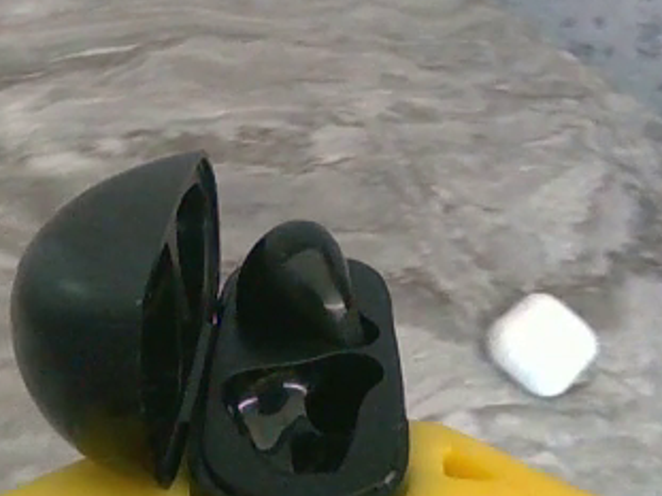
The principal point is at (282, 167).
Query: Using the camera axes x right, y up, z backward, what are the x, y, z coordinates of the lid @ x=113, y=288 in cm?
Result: (-1.4, -1.0, -7.0)
